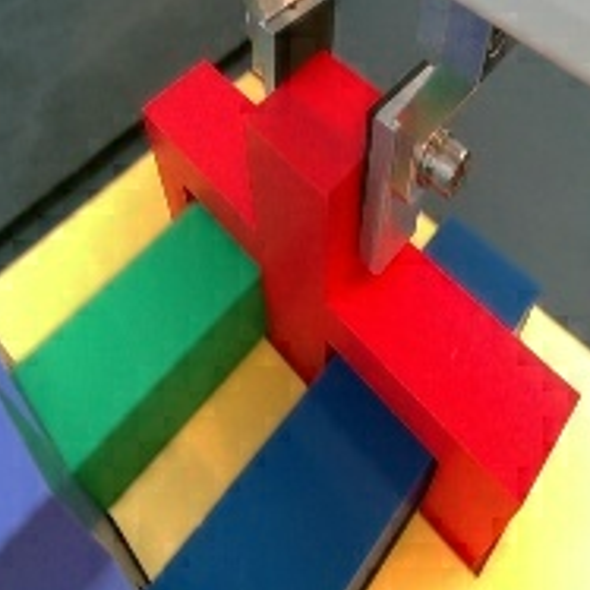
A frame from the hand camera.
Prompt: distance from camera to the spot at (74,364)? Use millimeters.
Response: 157 millimeters

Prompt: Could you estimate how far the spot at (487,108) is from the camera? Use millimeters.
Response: 326 millimeters

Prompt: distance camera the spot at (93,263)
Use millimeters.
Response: 210 millimeters

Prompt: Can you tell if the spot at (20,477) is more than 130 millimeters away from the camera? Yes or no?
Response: no

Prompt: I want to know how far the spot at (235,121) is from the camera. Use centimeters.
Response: 18.6 centimeters

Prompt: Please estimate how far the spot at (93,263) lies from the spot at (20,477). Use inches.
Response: 5.0 inches

